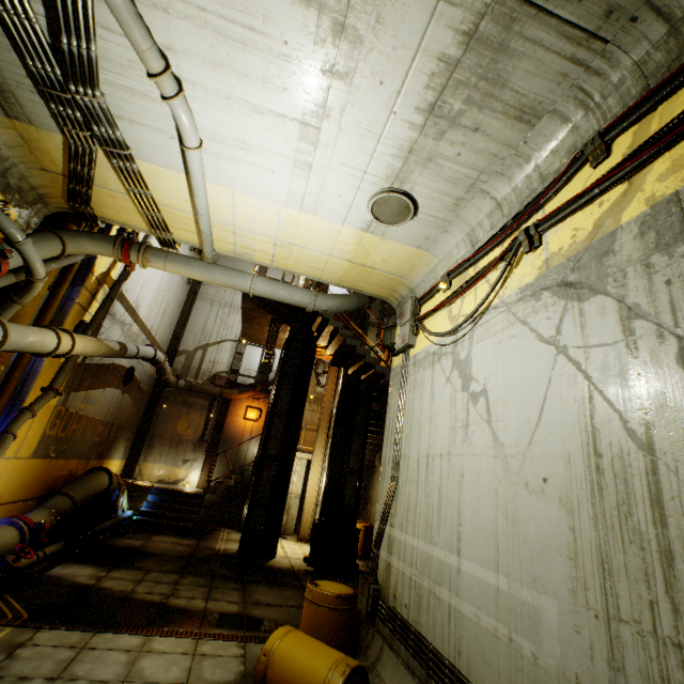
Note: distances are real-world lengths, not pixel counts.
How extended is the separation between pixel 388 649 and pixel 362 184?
24.3ft

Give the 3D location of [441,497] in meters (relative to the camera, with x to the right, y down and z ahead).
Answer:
(1.46, 2.28, 5.00)

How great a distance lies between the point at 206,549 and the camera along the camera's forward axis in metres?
10.9

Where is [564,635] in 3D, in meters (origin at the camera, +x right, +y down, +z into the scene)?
(1.86, 2.45, 2.85)

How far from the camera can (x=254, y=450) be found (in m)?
18.0

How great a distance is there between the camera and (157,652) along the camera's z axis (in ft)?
16.3

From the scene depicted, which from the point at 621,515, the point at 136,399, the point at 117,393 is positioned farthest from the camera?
the point at 136,399

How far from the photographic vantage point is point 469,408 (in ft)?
16.0

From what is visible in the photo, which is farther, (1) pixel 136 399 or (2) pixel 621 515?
(1) pixel 136 399

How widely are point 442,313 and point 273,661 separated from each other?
5633 mm

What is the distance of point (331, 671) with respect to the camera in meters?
3.86

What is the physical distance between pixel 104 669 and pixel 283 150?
7.50 meters

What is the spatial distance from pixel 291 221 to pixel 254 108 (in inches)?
85.7

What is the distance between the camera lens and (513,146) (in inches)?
180

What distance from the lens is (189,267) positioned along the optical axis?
26.2 feet

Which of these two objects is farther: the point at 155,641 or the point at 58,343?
the point at 58,343

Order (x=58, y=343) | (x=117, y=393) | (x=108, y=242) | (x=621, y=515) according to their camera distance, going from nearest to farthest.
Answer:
(x=621, y=515)
(x=58, y=343)
(x=108, y=242)
(x=117, y=393)

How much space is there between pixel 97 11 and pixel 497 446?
269 inches

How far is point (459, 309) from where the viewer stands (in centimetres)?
584

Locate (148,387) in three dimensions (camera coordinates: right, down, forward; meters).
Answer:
(-9.48, 2.22, 16.72)

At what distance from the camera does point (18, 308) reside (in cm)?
664

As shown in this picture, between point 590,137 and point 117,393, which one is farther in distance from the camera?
point 117,393

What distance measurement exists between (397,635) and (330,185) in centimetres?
714
